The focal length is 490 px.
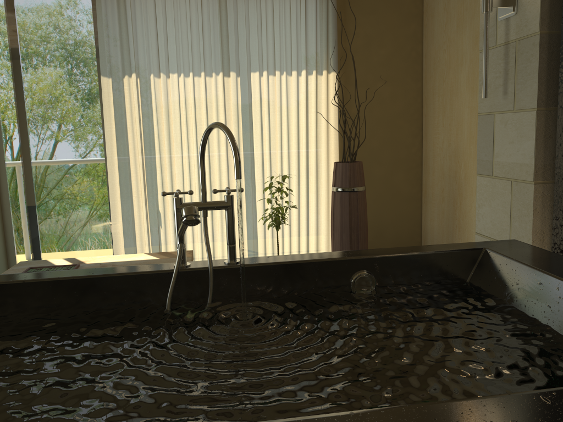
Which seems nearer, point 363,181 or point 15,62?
point 363,181

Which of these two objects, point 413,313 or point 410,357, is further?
point 413,313

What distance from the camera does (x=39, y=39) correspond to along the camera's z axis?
3.59 meters

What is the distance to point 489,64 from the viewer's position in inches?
93.2

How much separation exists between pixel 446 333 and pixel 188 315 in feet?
2.40

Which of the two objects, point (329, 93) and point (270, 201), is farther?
point (329, 93)

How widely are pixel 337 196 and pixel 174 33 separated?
1.69 m

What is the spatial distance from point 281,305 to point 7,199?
9.98 ft

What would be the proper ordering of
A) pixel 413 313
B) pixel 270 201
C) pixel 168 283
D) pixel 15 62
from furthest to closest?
pixel 15 62
pixel 270 201
pixel 168 283
pixel 413 313

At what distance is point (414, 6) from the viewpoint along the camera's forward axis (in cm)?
377

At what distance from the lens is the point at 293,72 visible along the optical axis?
3680 millimetres

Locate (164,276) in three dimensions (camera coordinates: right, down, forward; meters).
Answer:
(-0.37, 0.23, 1.55)

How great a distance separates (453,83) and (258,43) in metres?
1.42

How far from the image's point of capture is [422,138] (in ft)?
12.9

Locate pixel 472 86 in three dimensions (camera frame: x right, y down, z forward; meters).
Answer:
(1.23, -0.75, 3.14)

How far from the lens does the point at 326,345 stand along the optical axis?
1225 mm

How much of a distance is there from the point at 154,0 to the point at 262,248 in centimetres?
198

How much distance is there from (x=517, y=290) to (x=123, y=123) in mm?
2923

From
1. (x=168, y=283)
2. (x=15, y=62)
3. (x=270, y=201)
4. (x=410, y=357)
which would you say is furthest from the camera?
(x=15, y=62)

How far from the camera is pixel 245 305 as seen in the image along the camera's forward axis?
141 centimetres

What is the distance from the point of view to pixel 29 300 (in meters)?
1.50

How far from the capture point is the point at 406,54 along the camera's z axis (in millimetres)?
3813

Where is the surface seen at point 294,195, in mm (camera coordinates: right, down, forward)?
(105, -60, 3812)
